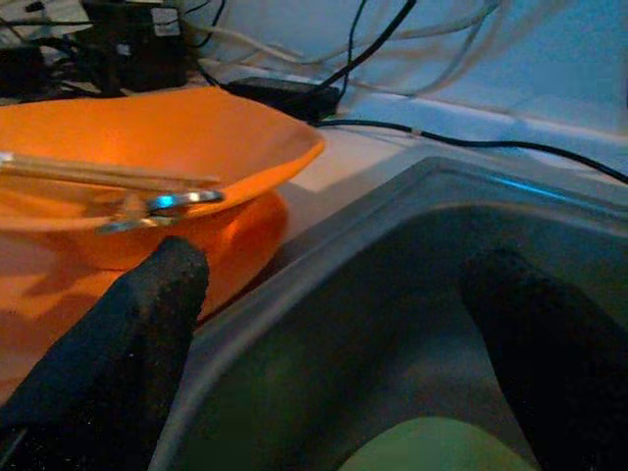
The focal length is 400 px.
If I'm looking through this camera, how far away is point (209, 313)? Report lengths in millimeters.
187

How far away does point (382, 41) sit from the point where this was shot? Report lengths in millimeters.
351

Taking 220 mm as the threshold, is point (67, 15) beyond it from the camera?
yes

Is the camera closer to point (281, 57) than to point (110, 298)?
no

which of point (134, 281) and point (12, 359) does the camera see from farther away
point (12, 359)

